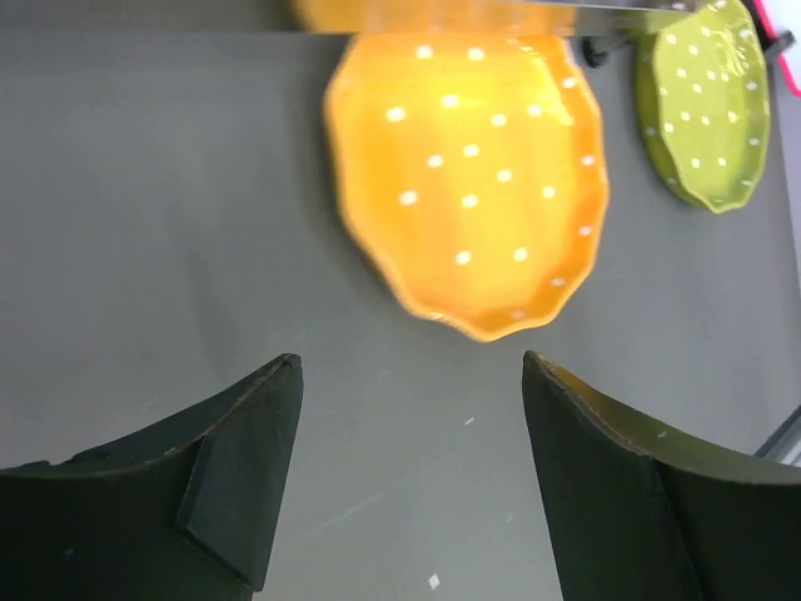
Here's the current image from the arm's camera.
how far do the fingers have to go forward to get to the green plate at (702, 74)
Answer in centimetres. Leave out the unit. 34.3
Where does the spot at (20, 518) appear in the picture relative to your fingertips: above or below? below
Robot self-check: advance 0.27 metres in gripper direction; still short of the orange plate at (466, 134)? no
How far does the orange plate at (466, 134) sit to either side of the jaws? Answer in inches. 1.2 to the right
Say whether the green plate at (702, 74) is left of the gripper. no
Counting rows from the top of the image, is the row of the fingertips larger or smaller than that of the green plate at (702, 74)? larger
